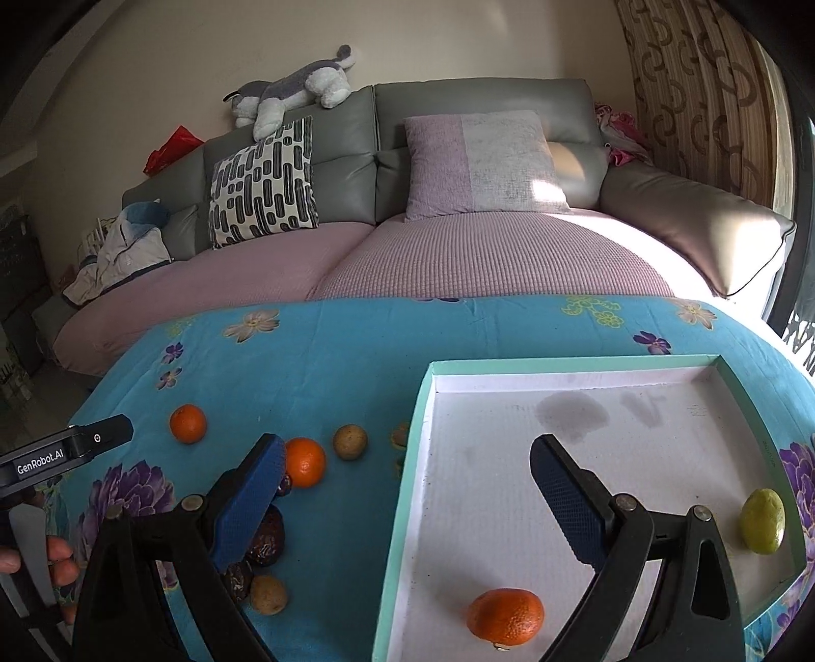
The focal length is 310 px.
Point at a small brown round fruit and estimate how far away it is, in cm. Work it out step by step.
Pixel: (349, 440)
Edge pixels: (332, 442), (367, 442)
Size in the image = 367 - 332 = 35 px
Physical size ~ 2.5 cm
Depth = focal length * physical size / size in the image = 310 * 2.5 / 35 = 22.1 cm
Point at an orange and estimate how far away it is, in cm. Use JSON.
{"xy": [304, 453], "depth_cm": 19.4}
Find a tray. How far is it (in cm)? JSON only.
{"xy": [669, 431], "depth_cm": 17.6}
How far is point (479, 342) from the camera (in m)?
0.303
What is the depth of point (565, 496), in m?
0.079
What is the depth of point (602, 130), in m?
0.745
